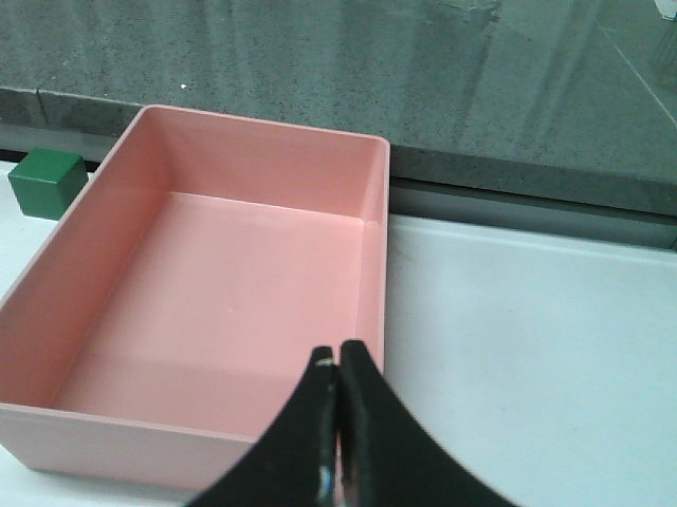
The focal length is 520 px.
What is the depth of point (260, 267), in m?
0.497
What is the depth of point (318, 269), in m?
0.504
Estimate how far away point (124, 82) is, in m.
0.544
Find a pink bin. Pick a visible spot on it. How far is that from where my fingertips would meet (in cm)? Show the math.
Where the fingertips would meet: pixel (348, 384), depth ≈ 11.7 cm
Pink bin: pixel (376, 265), depth ≈ 41.1 cm
Forward = object depth - fingertip depth = 41.1 - 11.7 = 29.4 cm
Right of the fingertips ≈ 2.9 cm
Down from the fingertips ≈ -1.3 cm
Total distance = √(forward² + right² + down²) = √(29.4² + 2.9² + (-1.3)²) = 29.6 cm
